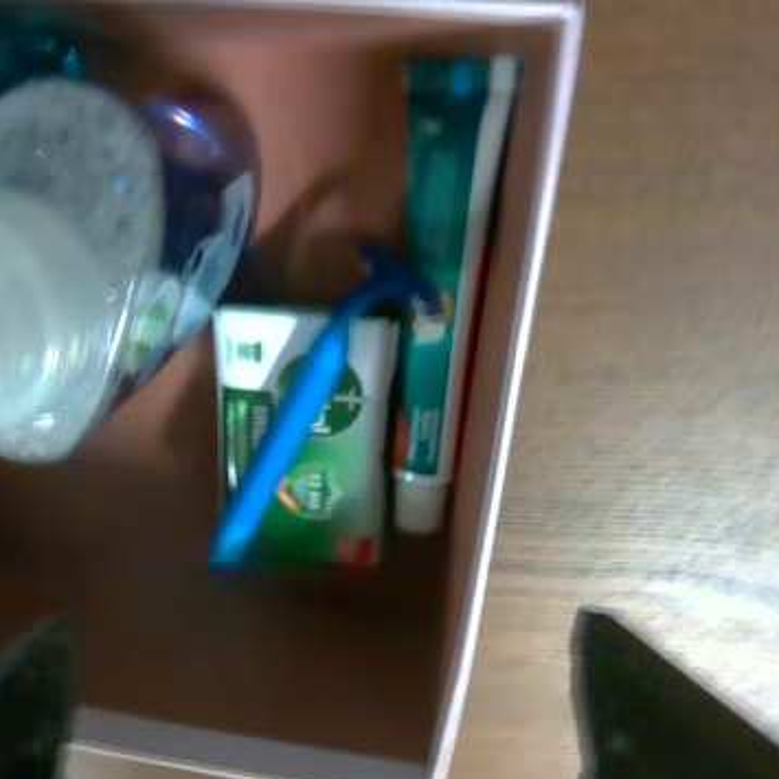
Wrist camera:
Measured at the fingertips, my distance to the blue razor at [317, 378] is 12 cm.
